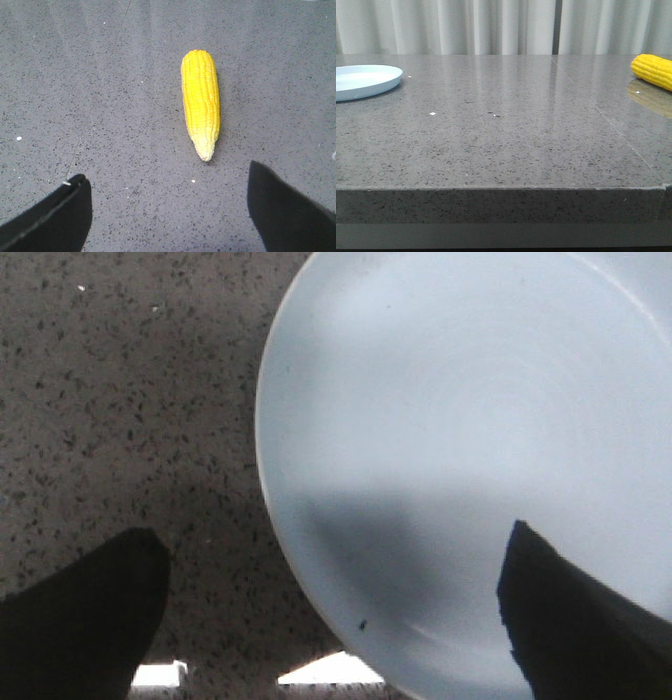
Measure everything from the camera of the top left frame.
Teleop check — nudging the hand 10 cm forward, would it still be short of the whole corn at column 200, row 100? Reply YES or NO.
YES
Which way should the end effector shift to line up with the whole corn at column 200, row 100, left or right?
right
